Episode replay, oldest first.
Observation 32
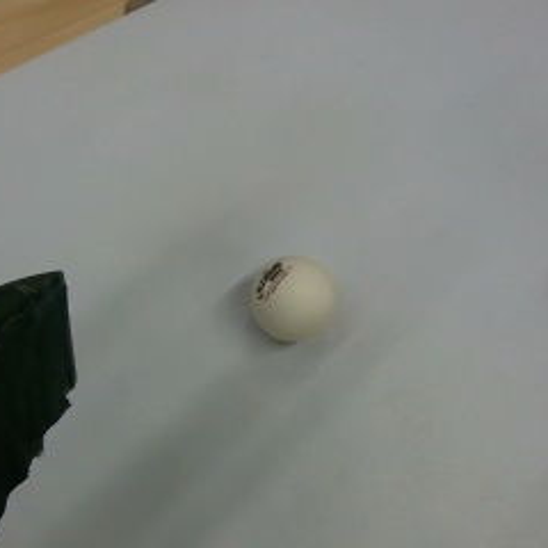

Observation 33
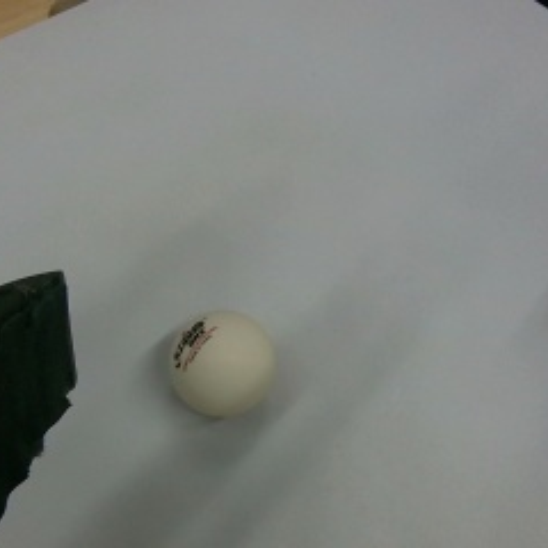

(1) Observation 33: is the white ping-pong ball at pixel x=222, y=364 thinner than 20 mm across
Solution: no
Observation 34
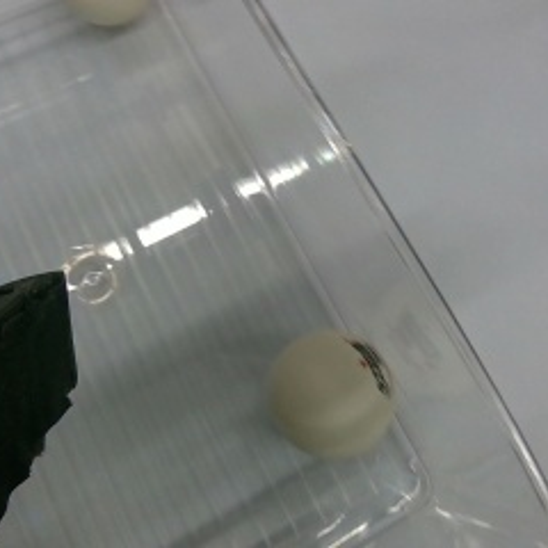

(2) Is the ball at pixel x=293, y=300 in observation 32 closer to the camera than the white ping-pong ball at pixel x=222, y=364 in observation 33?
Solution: no
